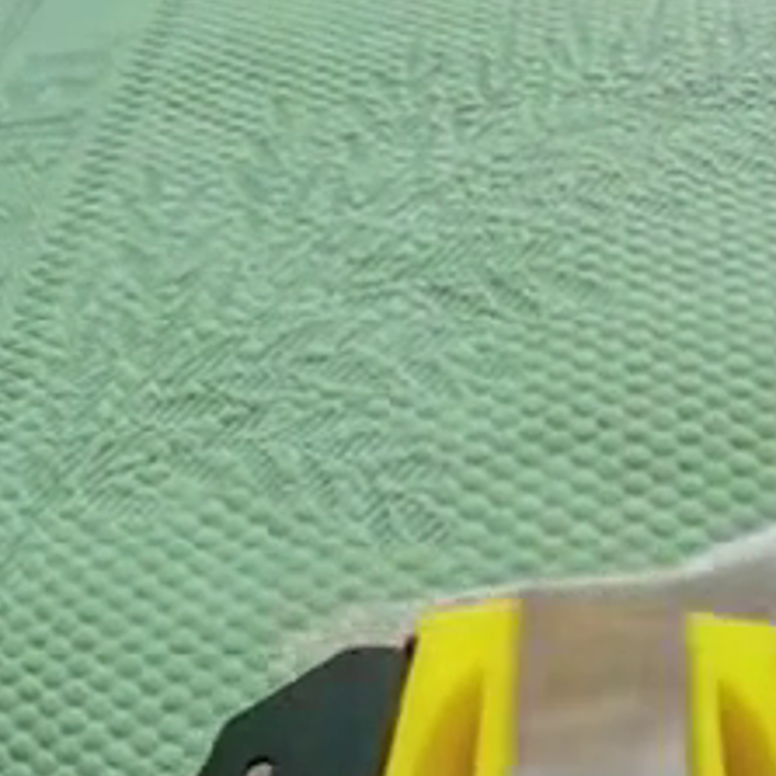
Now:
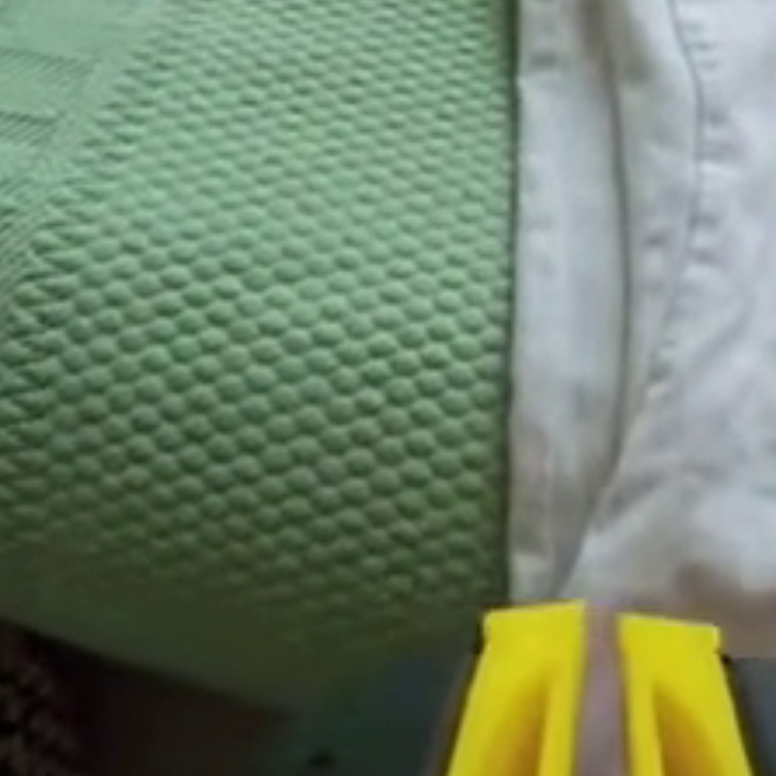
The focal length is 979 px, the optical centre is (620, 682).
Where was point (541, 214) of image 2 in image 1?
out of view
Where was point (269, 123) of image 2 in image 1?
out of view
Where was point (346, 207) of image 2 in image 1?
out of view
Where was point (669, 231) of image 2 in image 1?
out of view
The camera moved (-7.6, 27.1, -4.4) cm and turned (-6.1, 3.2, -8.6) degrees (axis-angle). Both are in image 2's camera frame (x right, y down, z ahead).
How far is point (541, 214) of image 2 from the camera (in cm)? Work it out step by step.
Same point in image 1: out of view, so can't triangulate
Depth ≈ 23.0 cm
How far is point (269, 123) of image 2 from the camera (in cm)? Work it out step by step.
Same point in image 1: out of view, so can't triangulate
Depth ≈ 22.3 cm
